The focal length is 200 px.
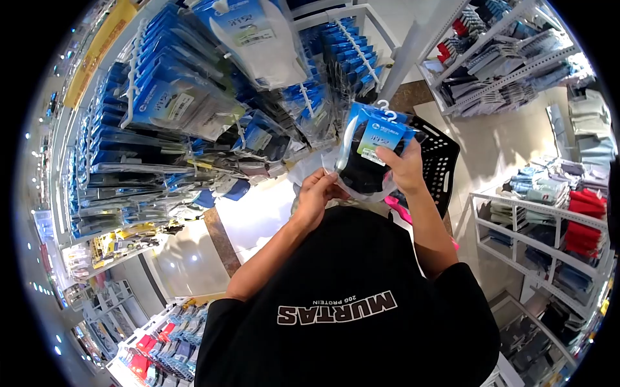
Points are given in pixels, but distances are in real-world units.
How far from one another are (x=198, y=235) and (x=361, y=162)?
2024mm

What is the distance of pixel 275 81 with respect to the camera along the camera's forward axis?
0.292m

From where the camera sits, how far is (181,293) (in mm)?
2235

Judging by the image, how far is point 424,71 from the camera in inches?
50.69

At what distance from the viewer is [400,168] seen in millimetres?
301

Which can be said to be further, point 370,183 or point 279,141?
point 279,141

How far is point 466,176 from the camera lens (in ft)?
4.751

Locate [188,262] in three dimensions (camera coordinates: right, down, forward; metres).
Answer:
(-1.662, 0.685, 1.966)

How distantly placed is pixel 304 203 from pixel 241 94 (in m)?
0.280

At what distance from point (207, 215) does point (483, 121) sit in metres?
2.957

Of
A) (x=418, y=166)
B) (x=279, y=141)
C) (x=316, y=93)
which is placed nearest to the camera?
(x=418, y=166)

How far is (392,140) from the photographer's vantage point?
278 mm

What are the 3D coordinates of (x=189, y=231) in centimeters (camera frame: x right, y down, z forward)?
(-144.9, 26.7, 178.0)

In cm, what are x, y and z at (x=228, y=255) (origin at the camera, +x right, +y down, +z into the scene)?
(-97.2, 50.1, 183.8)

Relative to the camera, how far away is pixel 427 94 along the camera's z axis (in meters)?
1.396

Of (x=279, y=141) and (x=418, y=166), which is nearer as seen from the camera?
(x=418, y=166)

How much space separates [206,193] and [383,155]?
2.700ft

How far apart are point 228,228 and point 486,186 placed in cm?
254.3

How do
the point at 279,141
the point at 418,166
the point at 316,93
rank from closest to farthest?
the point at 418,166 → the point at 316,93 → the point at 279,141

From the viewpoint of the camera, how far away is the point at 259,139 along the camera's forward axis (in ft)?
1.475

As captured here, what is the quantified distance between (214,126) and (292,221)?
23.8cm

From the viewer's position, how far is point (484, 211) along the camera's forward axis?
4.843 feet
